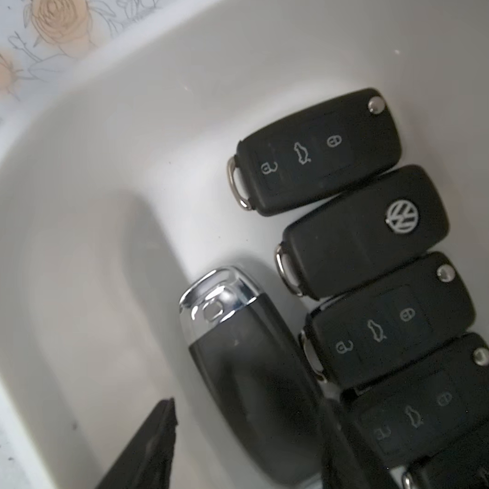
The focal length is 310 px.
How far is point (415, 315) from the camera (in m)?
0.122
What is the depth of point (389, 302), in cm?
12.2
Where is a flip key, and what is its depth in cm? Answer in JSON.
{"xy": [387, 323], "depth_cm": 12.2}
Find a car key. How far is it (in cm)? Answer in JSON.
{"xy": [332, 145], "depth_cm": 12.3}
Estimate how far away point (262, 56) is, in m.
0.110
